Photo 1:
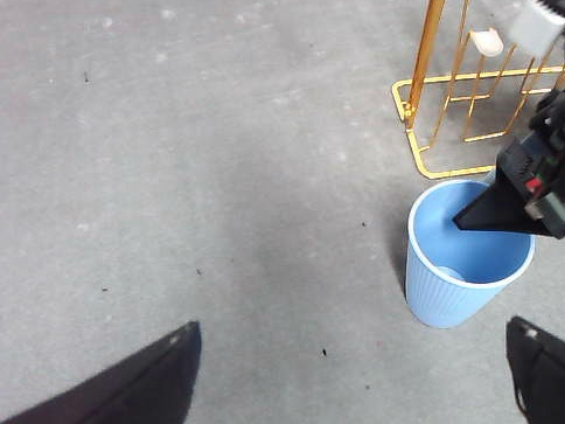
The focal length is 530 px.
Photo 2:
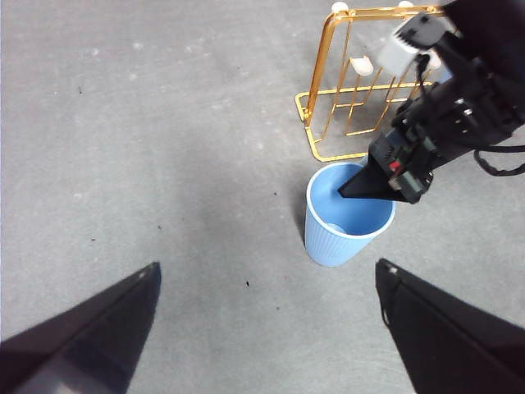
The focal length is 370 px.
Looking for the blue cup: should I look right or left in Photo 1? right
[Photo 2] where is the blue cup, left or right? right
